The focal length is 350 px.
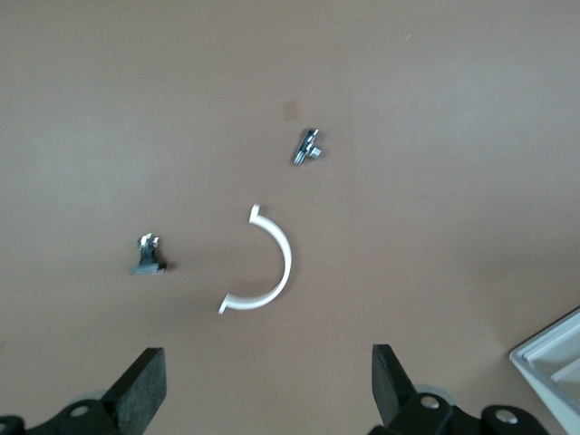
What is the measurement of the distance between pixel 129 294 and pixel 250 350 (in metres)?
0.241

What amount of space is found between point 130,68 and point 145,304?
40.7cm

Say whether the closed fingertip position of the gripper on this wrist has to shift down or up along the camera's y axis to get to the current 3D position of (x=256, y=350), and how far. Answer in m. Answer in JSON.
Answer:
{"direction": "down", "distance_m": 0.170}

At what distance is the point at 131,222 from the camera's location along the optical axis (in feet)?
2.004

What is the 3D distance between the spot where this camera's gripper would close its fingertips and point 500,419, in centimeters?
9.7

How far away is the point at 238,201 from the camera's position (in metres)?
0.595

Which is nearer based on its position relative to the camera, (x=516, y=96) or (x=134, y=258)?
(x=516, y=96)

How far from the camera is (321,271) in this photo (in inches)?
23.81

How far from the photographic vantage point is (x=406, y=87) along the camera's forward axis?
0.554 m

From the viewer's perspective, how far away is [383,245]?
0.592 m

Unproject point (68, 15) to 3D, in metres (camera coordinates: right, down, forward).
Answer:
(-0.365, -0.334, 0.566)

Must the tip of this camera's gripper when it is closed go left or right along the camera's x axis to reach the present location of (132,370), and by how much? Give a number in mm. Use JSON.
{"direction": "left", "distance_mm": 49}

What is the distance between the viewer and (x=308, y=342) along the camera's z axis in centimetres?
62.5

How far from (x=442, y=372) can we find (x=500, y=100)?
470 millimetres

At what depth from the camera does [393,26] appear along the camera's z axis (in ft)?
1.778

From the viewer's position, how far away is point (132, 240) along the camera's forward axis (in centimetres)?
61.6

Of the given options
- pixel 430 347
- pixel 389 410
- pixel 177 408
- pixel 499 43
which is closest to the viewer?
pixel 389 410

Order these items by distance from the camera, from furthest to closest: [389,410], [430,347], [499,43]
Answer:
[430,347] → [499,43] → [389,410]

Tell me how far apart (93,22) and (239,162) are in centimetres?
32.7

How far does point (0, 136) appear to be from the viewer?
0.601 m

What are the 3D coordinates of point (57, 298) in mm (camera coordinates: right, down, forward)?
(-432, 142, 640)

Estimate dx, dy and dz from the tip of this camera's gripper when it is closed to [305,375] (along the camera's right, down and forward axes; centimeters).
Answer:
(3.4, 21.7, 47.0)

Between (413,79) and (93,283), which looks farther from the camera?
(93,283)

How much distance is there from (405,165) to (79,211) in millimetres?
566

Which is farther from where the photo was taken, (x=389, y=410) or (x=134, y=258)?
(x=134, y=258)

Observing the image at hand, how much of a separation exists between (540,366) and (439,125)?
1.419ft

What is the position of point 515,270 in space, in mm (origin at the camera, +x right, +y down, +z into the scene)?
(374, 83, 586)
